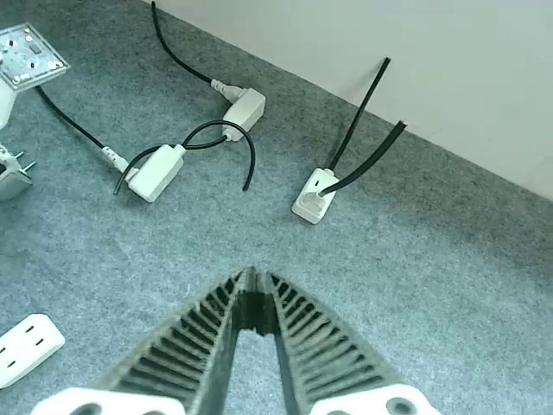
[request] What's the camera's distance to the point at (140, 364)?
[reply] 86 mm
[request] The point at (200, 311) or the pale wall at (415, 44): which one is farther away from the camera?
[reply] The pale wall at (415, 44)
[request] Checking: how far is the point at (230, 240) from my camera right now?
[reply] 364 mm
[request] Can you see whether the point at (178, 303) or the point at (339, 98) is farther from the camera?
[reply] The point at (339, 98)
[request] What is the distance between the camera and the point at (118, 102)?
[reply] 400 mm
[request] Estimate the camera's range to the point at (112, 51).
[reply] 423 mm
